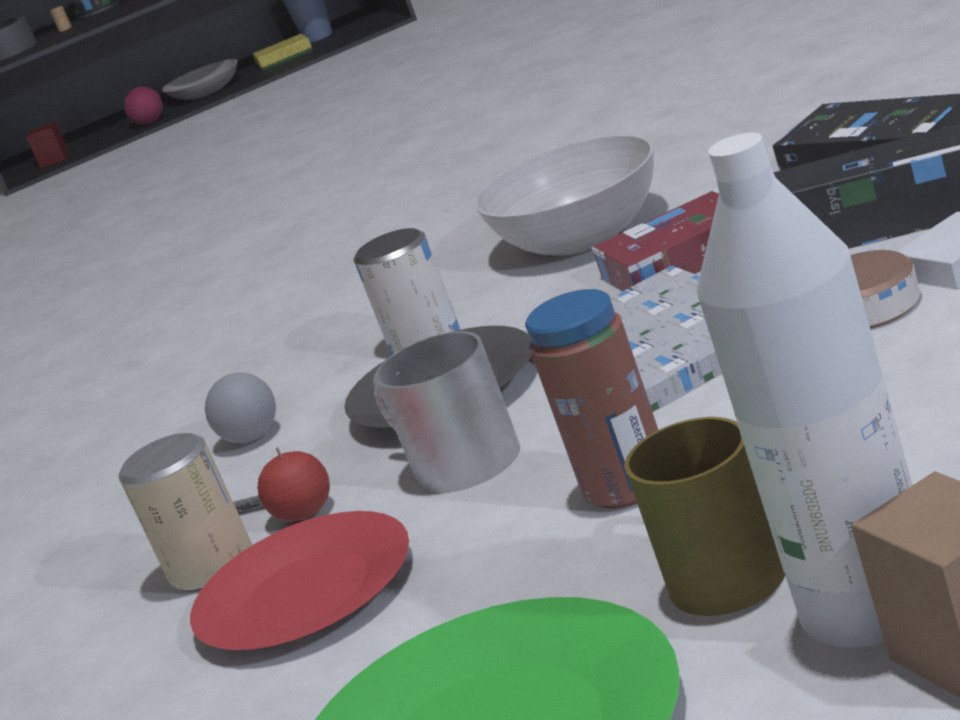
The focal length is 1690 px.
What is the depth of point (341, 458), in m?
1.497
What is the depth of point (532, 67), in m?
2.498
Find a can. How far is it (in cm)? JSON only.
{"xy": [184, 508], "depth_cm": 133.0}
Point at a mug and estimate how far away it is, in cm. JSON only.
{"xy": [704, 516], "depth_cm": 105.8}
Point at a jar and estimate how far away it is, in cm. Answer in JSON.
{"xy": [591, 390], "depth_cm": 120.8}
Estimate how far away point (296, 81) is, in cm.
296.1
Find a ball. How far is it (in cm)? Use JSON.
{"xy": [240, 407], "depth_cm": 155.9}
